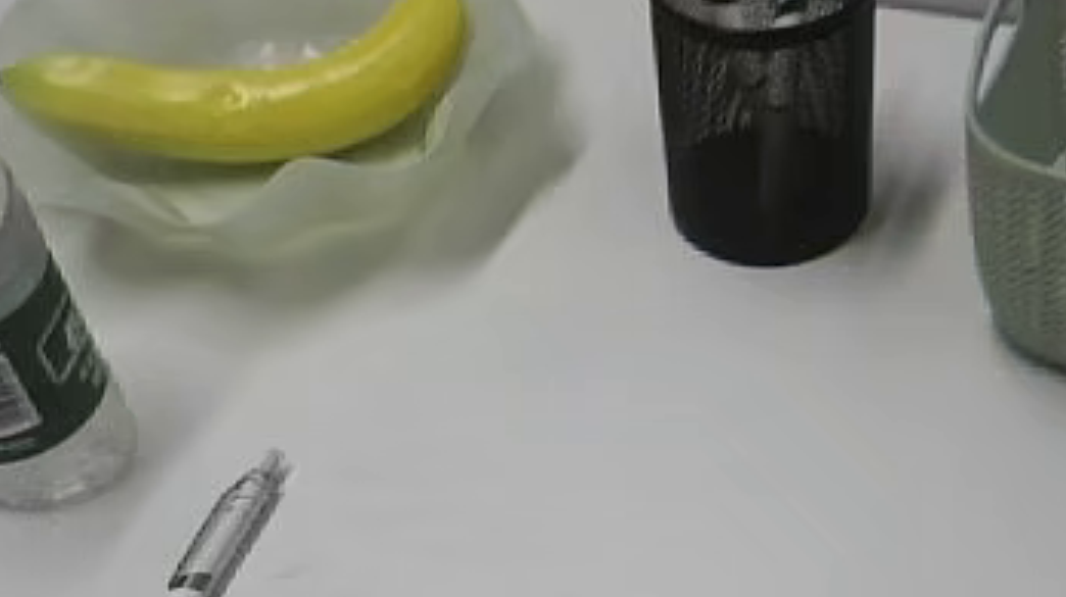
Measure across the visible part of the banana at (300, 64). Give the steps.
Actual span ≈ 15.2 cm
Endpoints: (89, 137), (463, 8)
Span in pixels = √((463 − 89)² + (137 − 8)²) = 396 px
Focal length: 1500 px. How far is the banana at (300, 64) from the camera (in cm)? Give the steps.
Distance = focal length × actual span / span in pixels = 1500 × 15.2 / 396 = 57.6 cm
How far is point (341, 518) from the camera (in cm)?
47.0
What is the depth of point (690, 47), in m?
0.500
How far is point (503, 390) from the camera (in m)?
0.502
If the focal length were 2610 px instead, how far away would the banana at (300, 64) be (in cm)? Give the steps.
Distance = focal length × actual span / span in pixels = 2610 × 15.2 / 396 = 100.2 cm
